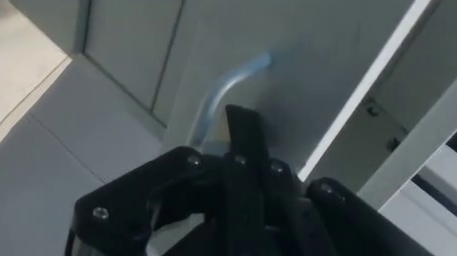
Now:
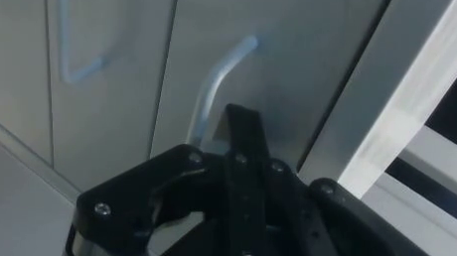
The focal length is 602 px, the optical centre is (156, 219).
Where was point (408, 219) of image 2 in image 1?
[416, 215]
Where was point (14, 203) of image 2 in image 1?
[35, 167]
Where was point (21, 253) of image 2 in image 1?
[39, 216]
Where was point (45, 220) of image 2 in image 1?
[65, 186]
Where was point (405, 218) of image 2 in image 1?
[413, 214]
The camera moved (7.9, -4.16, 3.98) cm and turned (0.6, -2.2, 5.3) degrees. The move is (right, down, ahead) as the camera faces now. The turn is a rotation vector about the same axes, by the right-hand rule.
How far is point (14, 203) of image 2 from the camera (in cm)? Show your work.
In image 1: (35, 167)
Lens distortion: small
Without the rotation = (35, 167) rotated by (-0.6, 2.2, -5.3) degrees = (55, 184)
Parallax in x = 55 - 14 = 41 px
Pixels from centre = 55 - 156 = -101 px
Depth = (focal length × move right - pixels from centre × move ahead) / parallax = (602 × 7.9 - (-101) × 3.98) / 41 = (4755.8 - (-401.98)) / 41 = 5157.78 / 41 = 125.8 cm
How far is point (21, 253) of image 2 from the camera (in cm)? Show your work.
In image 1: (39, 216)
Lens distortion: small
Without the rotation = (39, 216) rotated by (-0.6, 2.2, -5.3) degrees = (63, 232)
Parallax in x = 63 - 21 = 42 px
Pixels from centre = 63 - 156 = -93 px
Depth = (focal length × move right - pixels from centre × move ahead) / parallax = (602 × 7.9 - (-93) × 3.98) / 42 = (4755.8 - (-370.14)) / 42 = 5125.94 / 42 = 122.0 cm
